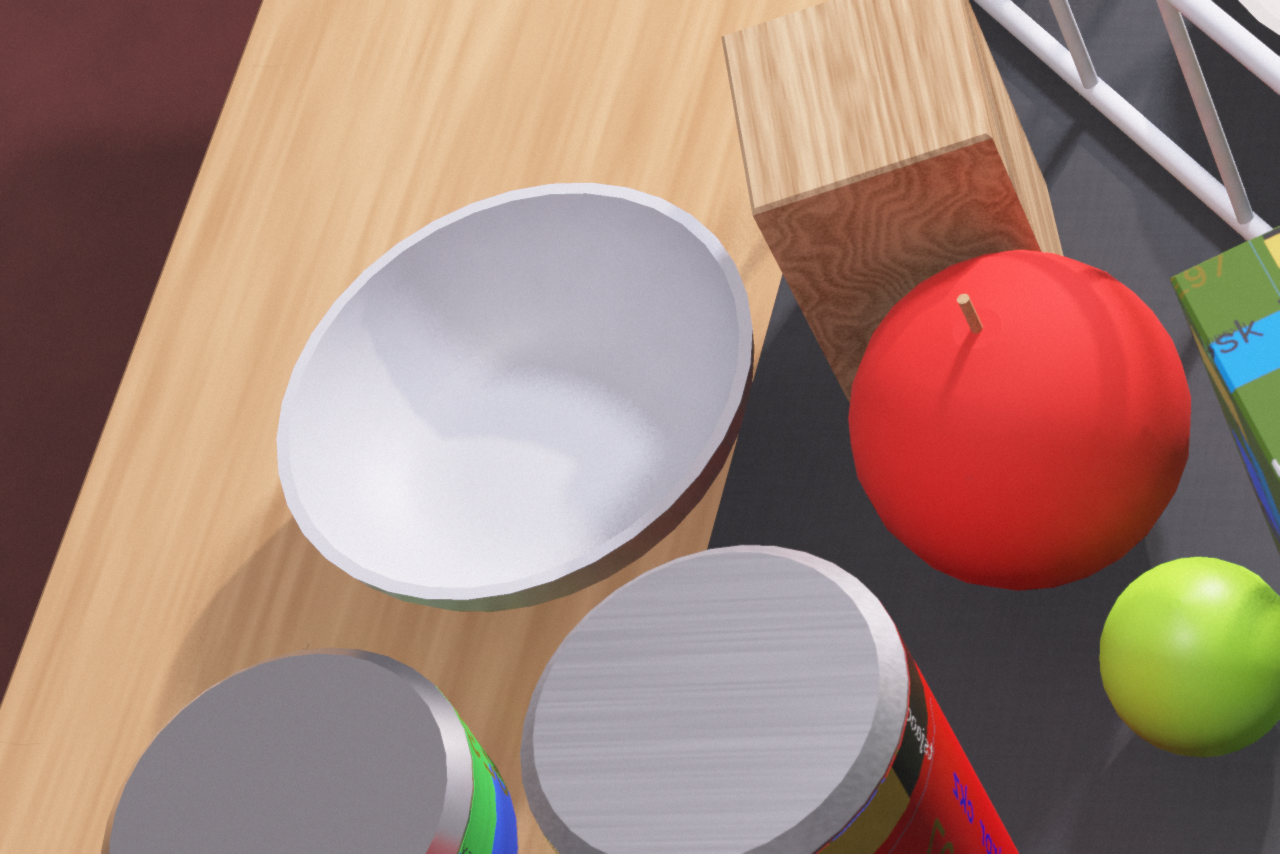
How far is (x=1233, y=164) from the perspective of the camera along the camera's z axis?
34.15 inches

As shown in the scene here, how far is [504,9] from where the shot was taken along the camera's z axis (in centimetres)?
101.1

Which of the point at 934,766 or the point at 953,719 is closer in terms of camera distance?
the point at 934,766

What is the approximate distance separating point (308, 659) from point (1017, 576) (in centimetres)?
15.5

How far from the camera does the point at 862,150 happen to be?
83.2 cm

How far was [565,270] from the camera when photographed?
0.931 meters

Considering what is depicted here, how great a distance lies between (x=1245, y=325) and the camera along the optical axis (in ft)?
1.993

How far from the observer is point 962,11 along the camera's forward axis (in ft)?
2.777

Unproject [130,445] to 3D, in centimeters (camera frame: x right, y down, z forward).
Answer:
(-12.2, 0.4, 96.8)

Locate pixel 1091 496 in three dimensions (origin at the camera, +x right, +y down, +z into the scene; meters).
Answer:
(0.090, 0.014, 0.809)

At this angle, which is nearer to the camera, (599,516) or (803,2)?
(599,516)

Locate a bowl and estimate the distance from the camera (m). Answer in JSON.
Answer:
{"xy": [518, 398], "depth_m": 0.928}

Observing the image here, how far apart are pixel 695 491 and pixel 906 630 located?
54 mm

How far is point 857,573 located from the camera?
87.1 cm

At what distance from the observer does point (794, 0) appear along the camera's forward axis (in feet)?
3.210

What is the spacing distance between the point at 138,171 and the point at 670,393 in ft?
4.445

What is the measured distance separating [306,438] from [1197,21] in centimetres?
23.0

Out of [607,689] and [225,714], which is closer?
[607,689]
